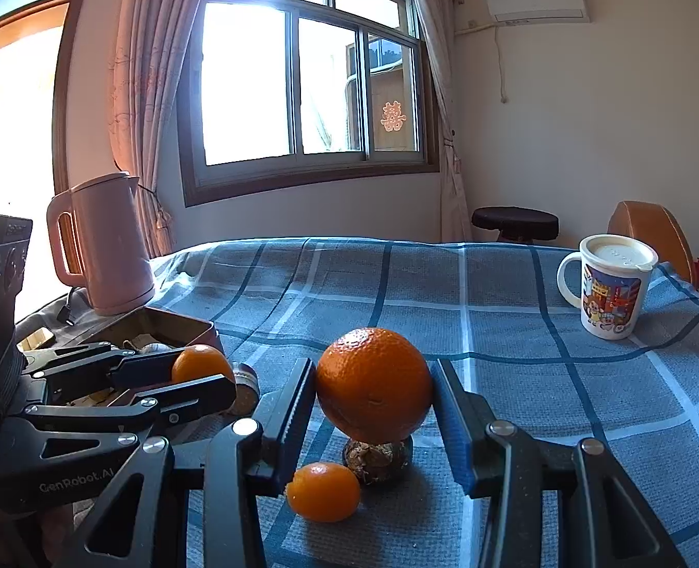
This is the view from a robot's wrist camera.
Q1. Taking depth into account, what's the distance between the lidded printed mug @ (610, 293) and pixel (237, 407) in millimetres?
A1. 367 mm

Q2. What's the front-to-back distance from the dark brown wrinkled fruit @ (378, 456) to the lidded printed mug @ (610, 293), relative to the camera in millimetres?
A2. 83 mm

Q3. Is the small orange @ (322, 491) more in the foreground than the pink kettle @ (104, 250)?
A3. yes

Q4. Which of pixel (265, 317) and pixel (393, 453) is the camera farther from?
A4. pixel (265, 317)

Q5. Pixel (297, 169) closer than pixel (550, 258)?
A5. no

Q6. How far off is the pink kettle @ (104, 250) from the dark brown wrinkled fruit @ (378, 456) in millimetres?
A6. 518 mm

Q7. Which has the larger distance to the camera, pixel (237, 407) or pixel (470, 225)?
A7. pixel (470, 225)

